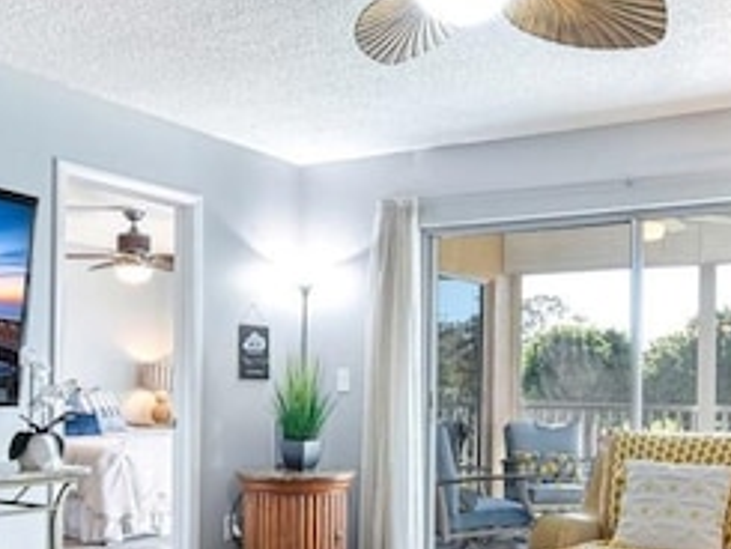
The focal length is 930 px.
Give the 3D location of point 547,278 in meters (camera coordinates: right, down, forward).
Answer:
(0.99, 0.04, 5.13)

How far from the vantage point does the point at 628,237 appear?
4.84 m

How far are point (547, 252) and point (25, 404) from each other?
2.83 m

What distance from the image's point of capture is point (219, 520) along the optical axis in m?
4.80

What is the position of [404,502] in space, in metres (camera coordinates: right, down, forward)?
(0.21, 1.27, 5.01)

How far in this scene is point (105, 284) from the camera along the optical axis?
9.00 metres

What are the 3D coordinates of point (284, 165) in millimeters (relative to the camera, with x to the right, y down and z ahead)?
(-477, -619, 5556)

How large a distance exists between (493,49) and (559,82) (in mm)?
527

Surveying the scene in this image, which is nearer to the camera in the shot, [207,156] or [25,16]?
[25,16]

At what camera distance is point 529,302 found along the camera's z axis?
520 centimetres

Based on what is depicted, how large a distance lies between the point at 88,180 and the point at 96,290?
16.0ft

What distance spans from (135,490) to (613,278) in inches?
137

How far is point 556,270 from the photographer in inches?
201

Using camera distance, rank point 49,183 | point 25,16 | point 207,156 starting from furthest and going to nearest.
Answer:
1. point 207,156
2. point 49,183
3. point 25,16

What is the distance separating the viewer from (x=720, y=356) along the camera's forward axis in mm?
4614

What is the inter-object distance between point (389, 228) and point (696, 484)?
2296mm

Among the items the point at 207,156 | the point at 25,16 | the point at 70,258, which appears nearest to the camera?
the point at 25,16

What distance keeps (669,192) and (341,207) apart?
187cm

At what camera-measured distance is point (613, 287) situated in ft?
16.0

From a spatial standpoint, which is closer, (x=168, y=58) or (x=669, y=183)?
(x=168, y=58)

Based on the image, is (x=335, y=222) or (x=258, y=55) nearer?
(x=258, y=55)

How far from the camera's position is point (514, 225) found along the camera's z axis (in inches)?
198

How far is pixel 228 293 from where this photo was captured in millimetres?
5040
